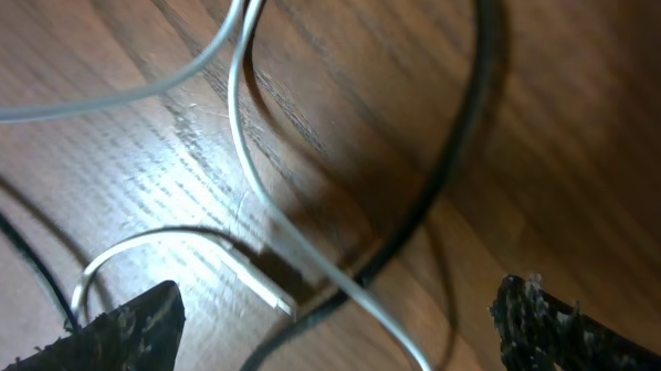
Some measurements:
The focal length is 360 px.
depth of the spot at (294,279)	12.7 centimetres
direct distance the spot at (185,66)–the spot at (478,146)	9.4 centimetres
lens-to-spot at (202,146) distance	11.9 centimetres
